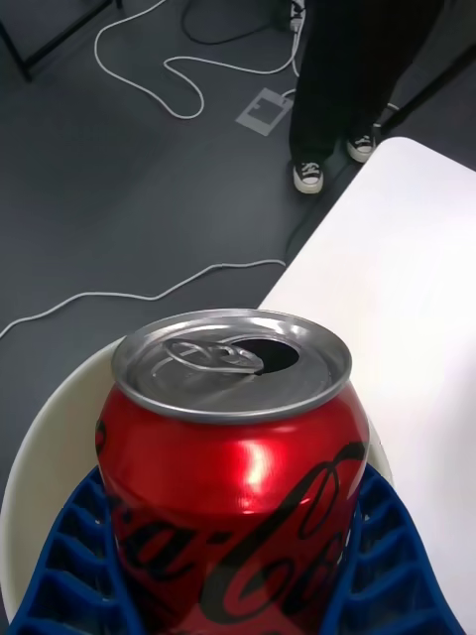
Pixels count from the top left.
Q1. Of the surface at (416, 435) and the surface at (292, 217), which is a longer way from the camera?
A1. the surface at (292, 217)

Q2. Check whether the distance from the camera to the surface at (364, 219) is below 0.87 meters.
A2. yep

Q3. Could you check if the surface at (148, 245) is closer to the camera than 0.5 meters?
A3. nope

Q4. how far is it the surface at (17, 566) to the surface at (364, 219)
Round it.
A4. around 0.5 meters

